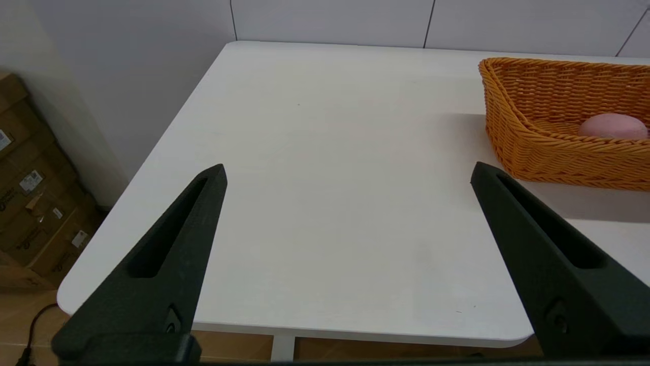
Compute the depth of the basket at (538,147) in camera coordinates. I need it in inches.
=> It's about 13.3 inches away.
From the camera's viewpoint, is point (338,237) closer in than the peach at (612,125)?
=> yes
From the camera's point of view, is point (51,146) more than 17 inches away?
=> yes
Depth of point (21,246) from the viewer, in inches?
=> Roughly 34.8 inches.
